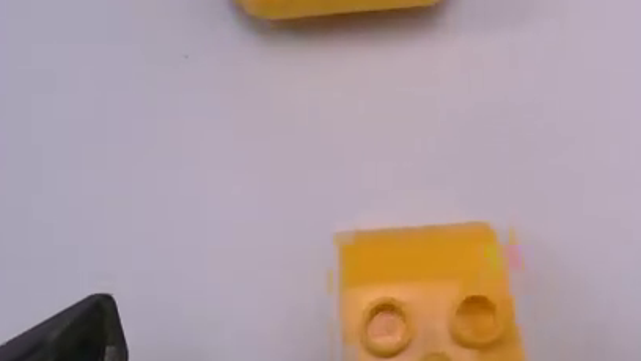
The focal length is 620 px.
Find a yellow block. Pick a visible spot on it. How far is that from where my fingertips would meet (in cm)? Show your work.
Where the fingertips would meet: pixel (414, 327), depth ≈ 9.5 cm
Yellow block: pixel (431, 336), depth ≈ 10.4 cm
Forward = object depth − fingertip depth = 10.4 − 9.5 = 0.9 cm
Right of the fingertips ≈ 0.3 cm
Down from the fingertips ≈ 0.5 cm
Distance = √(forward² + right² + down²) = √(0.9² + 0.3² + 0.5²) = 1.1 cm
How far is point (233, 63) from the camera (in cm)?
16.0
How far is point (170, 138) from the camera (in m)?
0.148
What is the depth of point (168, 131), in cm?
14.9
